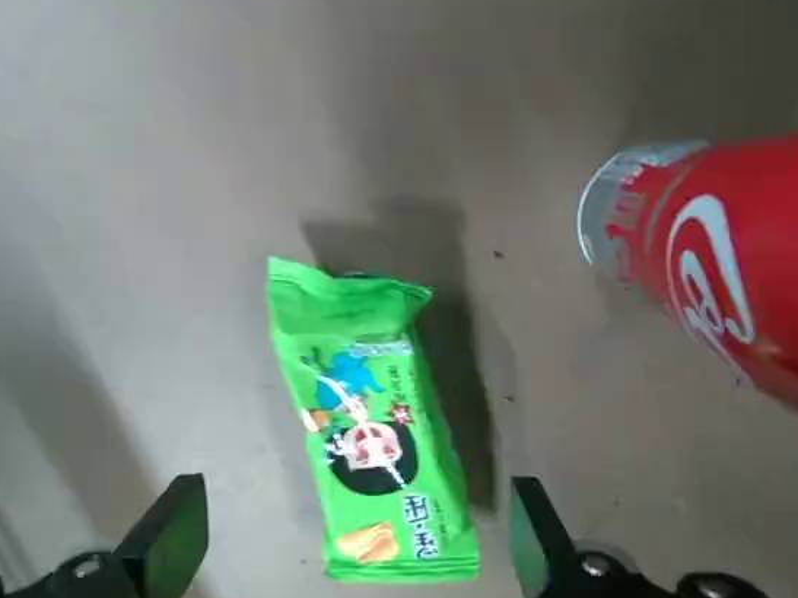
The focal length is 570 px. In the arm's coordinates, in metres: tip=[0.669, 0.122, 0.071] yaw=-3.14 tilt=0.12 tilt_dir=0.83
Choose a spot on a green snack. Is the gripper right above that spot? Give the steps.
Green snack: pixel (388, 476)
Going straight down, the gripper lands at: (376, 432)
Gap right in the picture: about 0.004 m
Gap up in the picture: about -0.017 m
Picture right, in the arm's axes = (cos(yaw), sin(yaw)) = (cos(-3.14), sin(-3.14)) = (-1.000, -0.002)
Picture up, in the arm's axes = (-sin(yaw), cos(yaw)) = (0.002, -1.000)
Move = gap right * picture right + gap up * picture up = 0.004 * (-1.000, -0.002) + (-0.017) * (0.002, -1.000) = (-0.004, 0.017) m
New position = tip + move = (0.669, 0.122) + (-0.004, 0.017) = (0.665, 0.139) m
Length of the move = sqrt((-0.004)^2 + 0.017^2) = 0.017 m
Lined up (within 0.02 m)? 0.017 < 0.02, so yes
